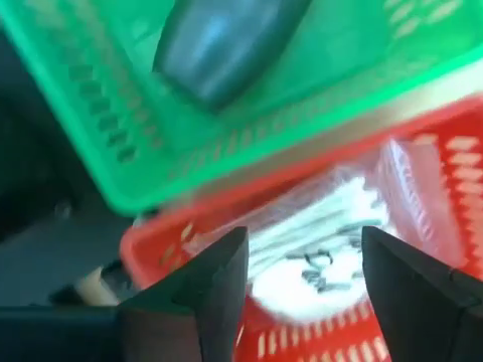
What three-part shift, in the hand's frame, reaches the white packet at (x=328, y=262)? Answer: 14 mm to the right, 36 mm down and 41 mm forward
